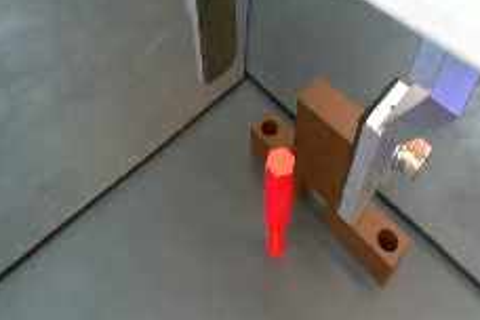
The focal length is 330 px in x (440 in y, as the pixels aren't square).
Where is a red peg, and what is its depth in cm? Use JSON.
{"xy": [278, 205], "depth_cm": 26.6}
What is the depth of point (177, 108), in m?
0.391
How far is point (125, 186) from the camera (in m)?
0.364
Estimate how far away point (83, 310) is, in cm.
29.9
